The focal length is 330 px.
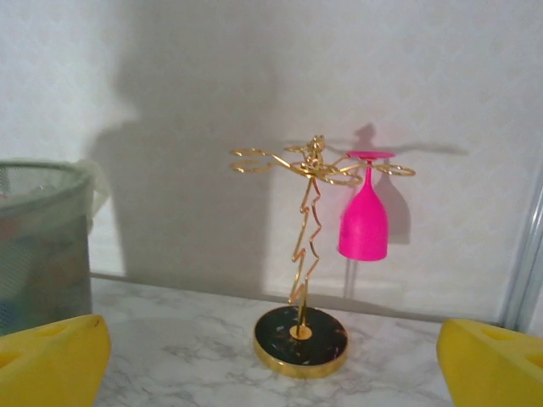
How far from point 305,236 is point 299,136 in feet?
0.629

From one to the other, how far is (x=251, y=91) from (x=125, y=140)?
26.3cm

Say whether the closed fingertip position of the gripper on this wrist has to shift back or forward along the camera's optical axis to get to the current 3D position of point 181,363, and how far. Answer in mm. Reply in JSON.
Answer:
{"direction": "forward", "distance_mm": 403}

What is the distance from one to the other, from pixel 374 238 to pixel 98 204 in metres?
0.548

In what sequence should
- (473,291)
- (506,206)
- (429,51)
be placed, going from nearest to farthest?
(429,51) → (506,206) → (473,291)

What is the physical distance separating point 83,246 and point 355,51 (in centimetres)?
48.2

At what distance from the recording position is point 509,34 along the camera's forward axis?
49.9 cm

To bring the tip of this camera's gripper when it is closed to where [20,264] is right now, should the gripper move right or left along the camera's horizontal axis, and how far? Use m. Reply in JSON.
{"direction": "left", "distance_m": 0.228}

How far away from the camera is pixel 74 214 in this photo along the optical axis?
341mm

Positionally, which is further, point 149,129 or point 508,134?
point 149,129

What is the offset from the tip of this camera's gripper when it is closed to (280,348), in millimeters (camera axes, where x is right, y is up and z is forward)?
(13, -181, 413)

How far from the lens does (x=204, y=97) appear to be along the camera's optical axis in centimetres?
58.9

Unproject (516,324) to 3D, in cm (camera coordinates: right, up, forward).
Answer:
(44.8, -21.6, 60.4)

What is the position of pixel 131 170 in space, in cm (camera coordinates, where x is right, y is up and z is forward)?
(-27.5, 7.1, 65.3)

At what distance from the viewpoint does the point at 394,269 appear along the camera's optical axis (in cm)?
63.3

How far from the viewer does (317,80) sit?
0.554 m

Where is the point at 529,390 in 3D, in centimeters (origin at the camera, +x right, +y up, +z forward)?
(4.8, -3.5, 6.2)

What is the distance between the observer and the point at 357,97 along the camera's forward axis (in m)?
0.554

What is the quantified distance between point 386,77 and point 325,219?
0.862 feet

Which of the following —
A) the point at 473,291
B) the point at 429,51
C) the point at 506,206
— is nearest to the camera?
the point at 429,51

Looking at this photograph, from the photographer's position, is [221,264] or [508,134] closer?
[508,134]

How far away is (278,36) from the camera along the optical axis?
54.2cm

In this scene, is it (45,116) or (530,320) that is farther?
(45,116)

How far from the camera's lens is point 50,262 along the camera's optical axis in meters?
0.328

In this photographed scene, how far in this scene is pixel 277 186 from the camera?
2.032ft

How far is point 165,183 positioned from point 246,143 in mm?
181

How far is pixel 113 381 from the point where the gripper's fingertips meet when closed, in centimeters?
47.2
